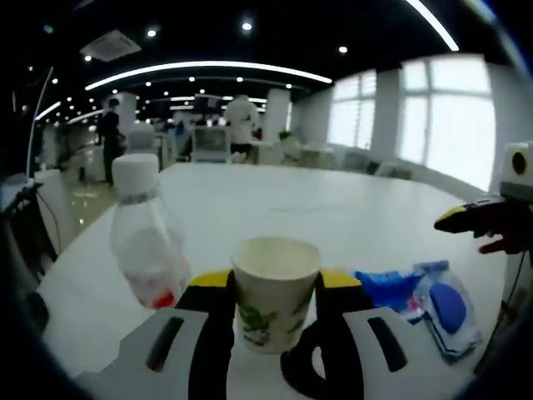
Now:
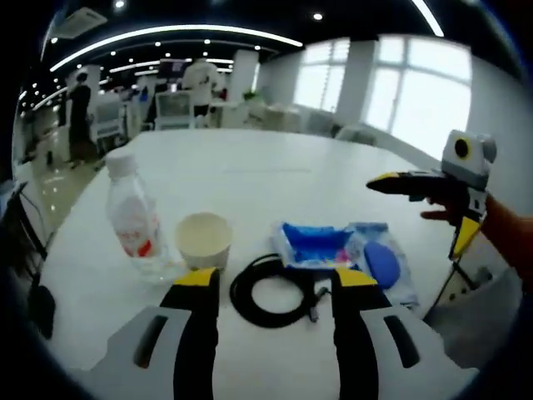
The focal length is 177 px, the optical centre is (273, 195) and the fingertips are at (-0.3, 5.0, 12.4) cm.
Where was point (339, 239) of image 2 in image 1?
[409, 285]
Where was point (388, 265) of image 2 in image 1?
[455, 306]
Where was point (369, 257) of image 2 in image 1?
[436, 301]
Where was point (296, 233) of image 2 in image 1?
[370, 283]
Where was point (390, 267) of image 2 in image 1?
[457, 308]
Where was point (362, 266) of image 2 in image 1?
[431, 311]
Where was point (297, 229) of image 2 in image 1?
[370, 278]
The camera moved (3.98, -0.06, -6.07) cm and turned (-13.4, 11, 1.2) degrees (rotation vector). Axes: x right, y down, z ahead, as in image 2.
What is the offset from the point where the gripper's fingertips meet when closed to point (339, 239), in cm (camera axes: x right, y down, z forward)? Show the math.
Match in image 1: (409, 285)
Lens distortion: too large to triangulate
Depth: about 27.6 cm
Right of the camera: about 11.1 cm
Down from the camera: about 7.4 cm
Offset = (right, down, depth) - fingertips = (11.1, 7.4, 27.6) - (-0.3, 5.0, 12.4) = (11.4, 2.4, 15.2) cm
Between the fingers? no
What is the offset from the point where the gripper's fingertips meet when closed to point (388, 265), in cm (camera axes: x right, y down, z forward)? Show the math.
Match in image 1: (455, 306)
Lens distortion: too large to triangulate
Depth: about 25.8 cm
Right of the camera: about 21.3 cm
Down from the camera: about 12.9 cm
Offset = (right, down, depth) - fingertips = (21.3, 12.9, 25.8) - (-0.3, 5.0, 12.4) = (21.6, 7.9, 13.4) cm
Between the fingers? no
